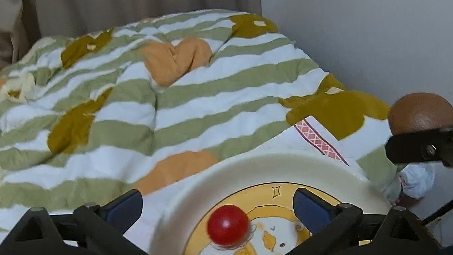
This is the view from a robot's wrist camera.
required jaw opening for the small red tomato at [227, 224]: 3.3 centimeters
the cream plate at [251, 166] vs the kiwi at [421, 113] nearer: the kiwi
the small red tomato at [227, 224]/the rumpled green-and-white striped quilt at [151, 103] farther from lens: the rumpled green-and-white striped quilt
